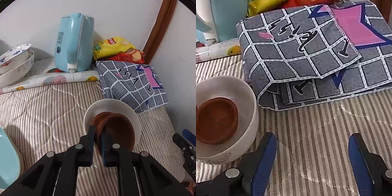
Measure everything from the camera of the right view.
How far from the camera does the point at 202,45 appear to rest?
16.15 inches

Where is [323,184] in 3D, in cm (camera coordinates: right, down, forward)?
(3.3, 10.4, 20.9)

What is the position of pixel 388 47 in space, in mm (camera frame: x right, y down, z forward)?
(154, -82, 273)

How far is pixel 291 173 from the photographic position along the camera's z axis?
0.728 feet

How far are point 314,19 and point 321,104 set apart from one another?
0.477 ft

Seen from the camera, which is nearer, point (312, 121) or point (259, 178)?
point (259, 178)

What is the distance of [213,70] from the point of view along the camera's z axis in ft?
1.161

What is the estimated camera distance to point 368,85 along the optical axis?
10.72 inches

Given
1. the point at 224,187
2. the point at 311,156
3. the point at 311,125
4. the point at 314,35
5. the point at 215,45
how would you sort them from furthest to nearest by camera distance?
the point at 215,45
the point at 314,35
the point at 311,125
the point at 311,156
the point at 224,187

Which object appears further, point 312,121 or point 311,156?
point 312,121

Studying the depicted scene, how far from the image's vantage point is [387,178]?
7.1 cm

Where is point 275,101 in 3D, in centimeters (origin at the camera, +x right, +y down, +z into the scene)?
(-2.8, 0.6, 28.0)

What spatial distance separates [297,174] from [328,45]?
205mm

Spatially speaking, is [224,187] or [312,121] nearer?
[224,187]

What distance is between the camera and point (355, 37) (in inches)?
11.51

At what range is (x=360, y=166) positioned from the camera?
89mm

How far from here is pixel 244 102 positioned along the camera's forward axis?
0.243 m

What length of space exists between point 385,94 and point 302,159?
165 mm

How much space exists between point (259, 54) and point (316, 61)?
0.088m

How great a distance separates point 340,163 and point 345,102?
96 mm

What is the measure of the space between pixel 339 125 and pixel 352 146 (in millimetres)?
148

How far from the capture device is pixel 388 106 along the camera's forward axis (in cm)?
26.5

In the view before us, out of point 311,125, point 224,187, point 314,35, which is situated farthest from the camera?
point 314,35
